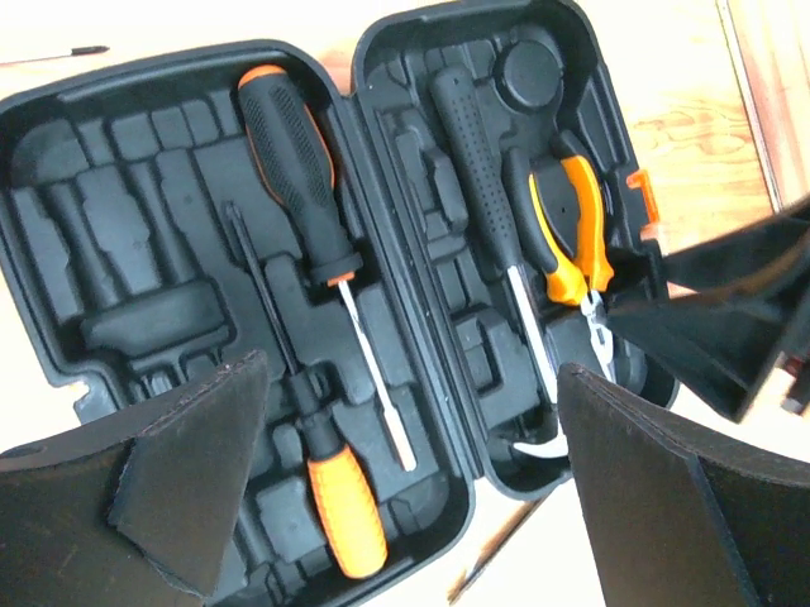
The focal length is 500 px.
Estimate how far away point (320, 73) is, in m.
0.21
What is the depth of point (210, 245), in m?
0.21
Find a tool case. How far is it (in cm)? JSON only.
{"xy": [124, 158], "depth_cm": 20.5}
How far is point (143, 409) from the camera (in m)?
0.10
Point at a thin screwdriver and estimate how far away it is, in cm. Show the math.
Position in the image: (287, 146)
Edges: (256, 67), (415, 465)
Size in the image = √((415 − 256)² + (465 − 67)²) = 429 px
Real size ≈ 19.7 cm
Depth = focal length × real size / size in the image = 500 × 19.7 / 429 = 23.0 cm
